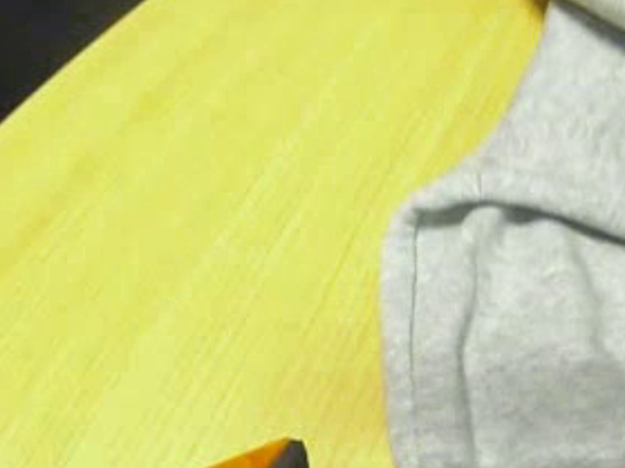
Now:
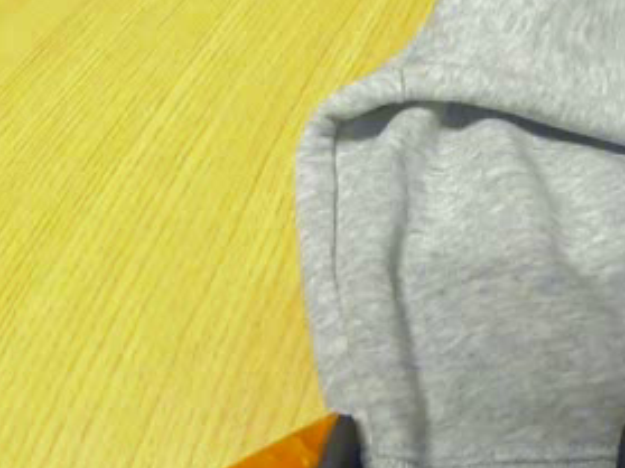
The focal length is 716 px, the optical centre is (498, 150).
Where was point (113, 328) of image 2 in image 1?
[217, 371]
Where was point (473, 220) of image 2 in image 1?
[531, 309]
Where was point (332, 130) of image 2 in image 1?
[415, 220]
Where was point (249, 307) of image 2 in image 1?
[336, 364]
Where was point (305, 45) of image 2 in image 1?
[392, 129]
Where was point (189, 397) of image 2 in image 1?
[281, 435]
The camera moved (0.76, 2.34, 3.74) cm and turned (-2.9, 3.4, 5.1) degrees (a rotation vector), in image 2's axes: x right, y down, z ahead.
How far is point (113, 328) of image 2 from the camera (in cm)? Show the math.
In image 1: (217, 371)
Lens distortion: too large to triangulate
Depth ~ 16.2 cm
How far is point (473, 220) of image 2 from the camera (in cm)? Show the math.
In image 1: (531, 309)
Lens distortion: too large to triangulate
Depth ~ 18.2 cm
